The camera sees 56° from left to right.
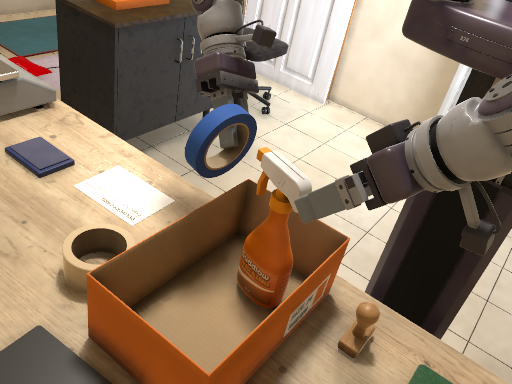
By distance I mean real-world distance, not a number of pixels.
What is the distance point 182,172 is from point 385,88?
164.5 centimetres

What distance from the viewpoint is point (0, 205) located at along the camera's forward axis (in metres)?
0.786

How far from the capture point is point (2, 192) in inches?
32.00

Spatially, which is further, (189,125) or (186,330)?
(189,125)

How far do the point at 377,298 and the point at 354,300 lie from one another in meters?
0.688

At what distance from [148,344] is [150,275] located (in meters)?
0.152

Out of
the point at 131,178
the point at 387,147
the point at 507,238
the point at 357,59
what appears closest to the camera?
the point at 387,147

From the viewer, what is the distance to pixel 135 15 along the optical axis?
203.2 centimetres

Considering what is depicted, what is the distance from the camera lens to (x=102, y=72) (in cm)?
209.0

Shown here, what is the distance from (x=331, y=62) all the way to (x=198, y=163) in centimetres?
288.3

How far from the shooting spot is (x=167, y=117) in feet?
8.100

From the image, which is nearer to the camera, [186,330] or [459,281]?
[186,330]

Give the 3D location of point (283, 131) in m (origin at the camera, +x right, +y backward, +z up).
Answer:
(0.175, -3.056, 0.386)

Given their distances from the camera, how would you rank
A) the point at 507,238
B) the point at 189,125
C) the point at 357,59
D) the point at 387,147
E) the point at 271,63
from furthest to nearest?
1. the point at 271,63
2. the point at 357,59
3. the point at 189,125
4. the point at 507,238
5. the point at 387,147

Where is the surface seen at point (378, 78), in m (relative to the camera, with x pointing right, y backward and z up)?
(0.848, -3.319, 0.786)

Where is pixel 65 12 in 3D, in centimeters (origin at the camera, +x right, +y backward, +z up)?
(-82.9, -208.7, 78.1)

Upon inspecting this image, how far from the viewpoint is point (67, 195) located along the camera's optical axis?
2.747 ft

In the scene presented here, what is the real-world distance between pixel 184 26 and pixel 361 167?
1.994 metres

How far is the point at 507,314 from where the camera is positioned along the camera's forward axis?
2062 mm

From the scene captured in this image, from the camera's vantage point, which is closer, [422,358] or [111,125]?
[422,358]

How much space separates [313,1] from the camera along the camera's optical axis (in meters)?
3.253

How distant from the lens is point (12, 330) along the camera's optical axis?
1.990ft

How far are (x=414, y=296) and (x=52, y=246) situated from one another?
0.973 meters
